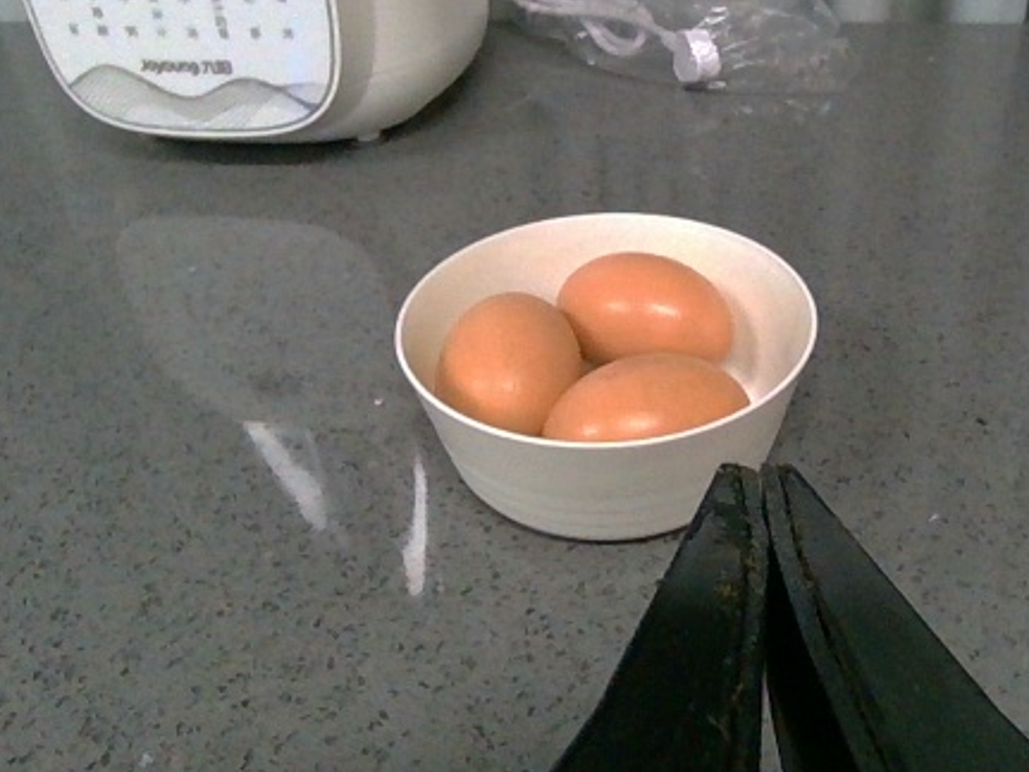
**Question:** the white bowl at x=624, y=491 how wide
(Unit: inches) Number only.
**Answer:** 4.3

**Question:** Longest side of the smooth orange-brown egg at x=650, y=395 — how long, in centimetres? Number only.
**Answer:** 4.9

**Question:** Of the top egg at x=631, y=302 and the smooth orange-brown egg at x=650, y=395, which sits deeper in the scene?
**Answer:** top egg

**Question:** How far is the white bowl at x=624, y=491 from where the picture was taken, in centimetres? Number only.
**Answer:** 23.3

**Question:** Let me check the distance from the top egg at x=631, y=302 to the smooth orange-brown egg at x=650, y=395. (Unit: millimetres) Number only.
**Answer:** 54

